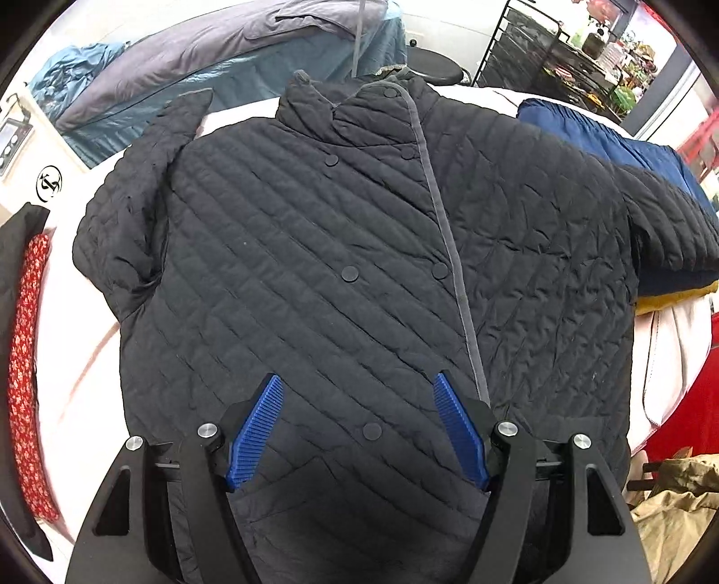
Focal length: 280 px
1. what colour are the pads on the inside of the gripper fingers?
the pads are blue.
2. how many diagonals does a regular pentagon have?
a regular pentagon has five diagonals.
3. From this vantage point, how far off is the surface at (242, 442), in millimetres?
72
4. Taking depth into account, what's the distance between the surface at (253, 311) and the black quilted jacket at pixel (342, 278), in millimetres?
77
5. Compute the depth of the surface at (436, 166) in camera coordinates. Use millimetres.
251
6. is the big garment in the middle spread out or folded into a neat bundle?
it's spread out flat, with its front facing up.
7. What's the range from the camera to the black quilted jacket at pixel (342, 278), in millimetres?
225
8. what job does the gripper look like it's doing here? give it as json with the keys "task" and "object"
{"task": "handling or folding clothing", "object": "quilted garment"}
